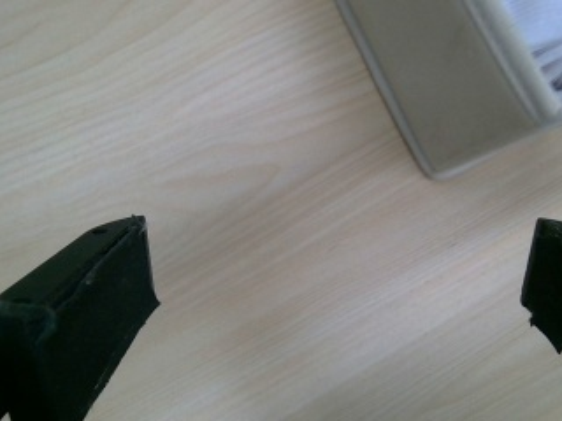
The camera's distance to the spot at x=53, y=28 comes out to 0.229m.
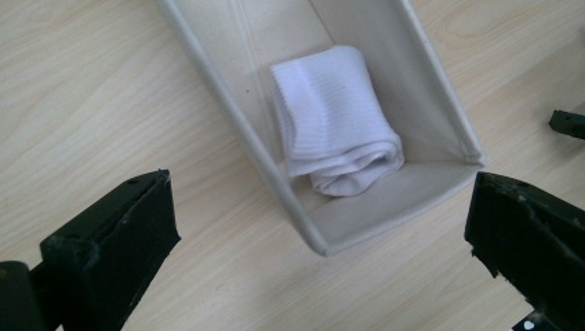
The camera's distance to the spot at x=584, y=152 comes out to 0.282m.
